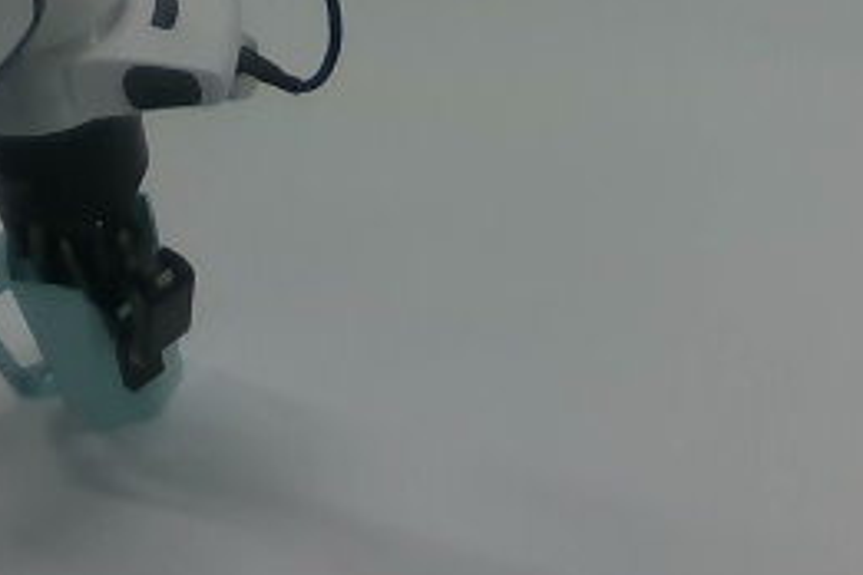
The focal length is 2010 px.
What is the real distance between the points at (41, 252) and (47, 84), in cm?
15.0
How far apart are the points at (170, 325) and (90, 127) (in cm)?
11.8
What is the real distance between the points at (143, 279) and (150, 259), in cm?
1.1
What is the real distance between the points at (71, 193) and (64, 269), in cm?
11.7
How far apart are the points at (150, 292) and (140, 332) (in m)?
0.034
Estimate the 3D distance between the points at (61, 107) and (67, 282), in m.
0.175
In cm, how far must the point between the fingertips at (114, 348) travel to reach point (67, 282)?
4.1
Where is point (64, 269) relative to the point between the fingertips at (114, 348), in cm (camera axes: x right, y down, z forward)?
-2.3, -4.1, -1.2
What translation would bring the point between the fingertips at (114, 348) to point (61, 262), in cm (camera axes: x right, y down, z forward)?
-2.4, -4.4, -1.4
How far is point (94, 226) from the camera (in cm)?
89.3
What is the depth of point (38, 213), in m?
0.880
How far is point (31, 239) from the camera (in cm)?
95.0
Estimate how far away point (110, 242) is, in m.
0.894
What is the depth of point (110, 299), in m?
0.925
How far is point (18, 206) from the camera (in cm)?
88.2
